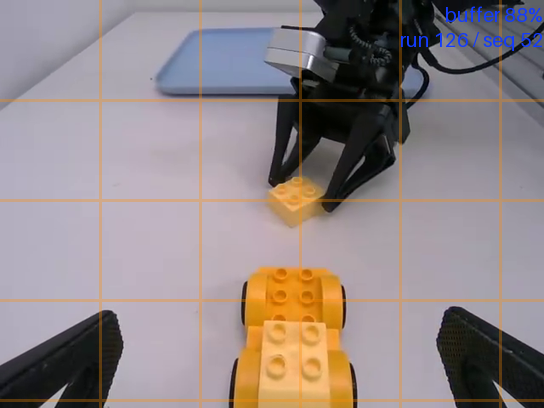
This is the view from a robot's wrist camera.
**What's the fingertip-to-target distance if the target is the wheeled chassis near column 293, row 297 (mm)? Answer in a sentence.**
Distance is 106 millimetres.

